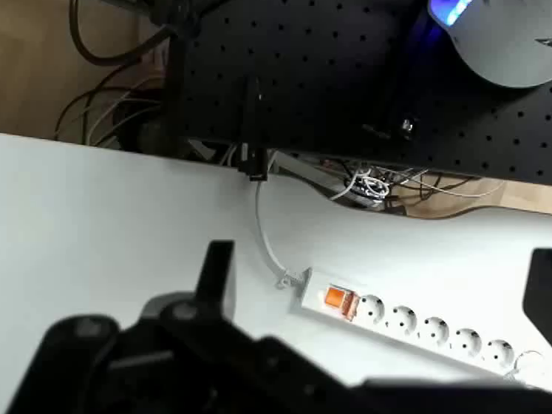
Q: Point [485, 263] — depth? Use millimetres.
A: About 703 mm
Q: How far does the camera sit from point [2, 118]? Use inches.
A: About 57.8 in
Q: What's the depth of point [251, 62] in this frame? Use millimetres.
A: About 588 mm
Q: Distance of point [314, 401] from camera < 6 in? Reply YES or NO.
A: YES
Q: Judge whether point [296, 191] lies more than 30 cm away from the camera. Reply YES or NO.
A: YES
